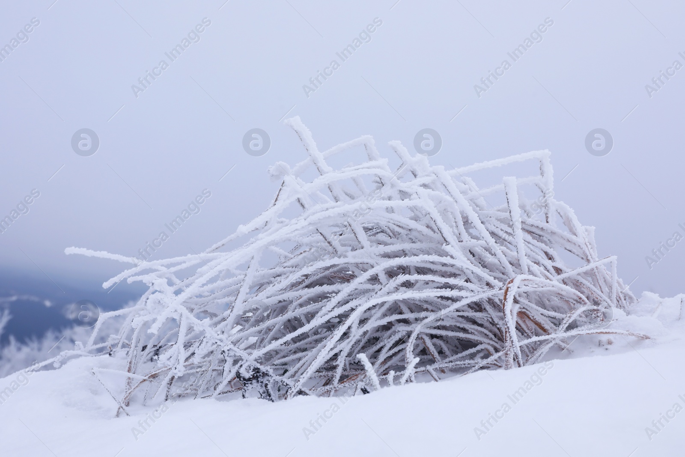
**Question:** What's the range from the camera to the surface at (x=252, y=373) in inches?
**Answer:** 22.2 in

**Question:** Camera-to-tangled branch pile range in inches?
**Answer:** 27.1 in

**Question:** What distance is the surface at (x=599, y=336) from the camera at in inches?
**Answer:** 23.4 in

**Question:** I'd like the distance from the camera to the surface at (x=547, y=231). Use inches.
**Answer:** 29.2 in

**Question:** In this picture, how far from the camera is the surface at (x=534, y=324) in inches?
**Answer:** 24.6 in

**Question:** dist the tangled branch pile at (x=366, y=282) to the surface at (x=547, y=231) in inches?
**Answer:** 11.9 in

